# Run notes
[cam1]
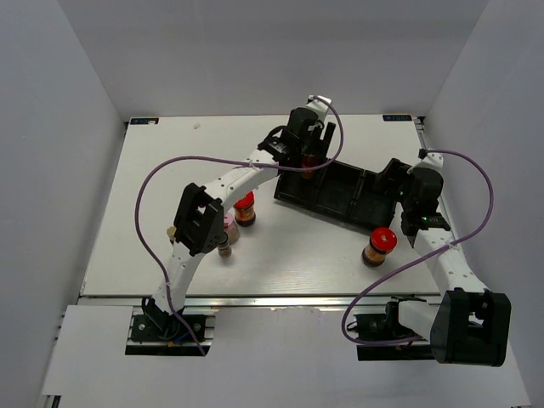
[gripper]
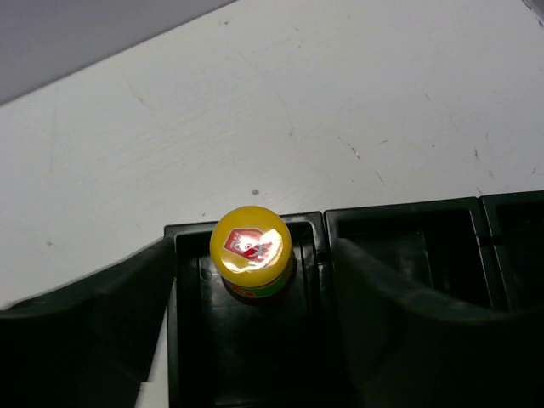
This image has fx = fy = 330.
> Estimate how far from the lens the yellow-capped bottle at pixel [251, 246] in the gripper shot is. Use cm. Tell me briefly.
It's 13.0 centimeters away.
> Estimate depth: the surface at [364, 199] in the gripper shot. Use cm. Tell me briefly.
Somewhere near 33.4 centimeters.
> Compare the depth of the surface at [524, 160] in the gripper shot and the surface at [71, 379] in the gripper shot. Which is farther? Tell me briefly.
The farther one is the surface at [524, 160] in the gripper shot.
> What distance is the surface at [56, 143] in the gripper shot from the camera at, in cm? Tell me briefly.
Roughly 34.9 centimeters from the viewpoint.
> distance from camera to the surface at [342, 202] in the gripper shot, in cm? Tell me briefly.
The camera is 33.4 centimeters from the surface at [342, 202] in the gripper shot.
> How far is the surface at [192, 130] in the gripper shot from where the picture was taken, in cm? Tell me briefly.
The camera is 35.2 centimeters from the surface at [192, 130] in the gripper shot.
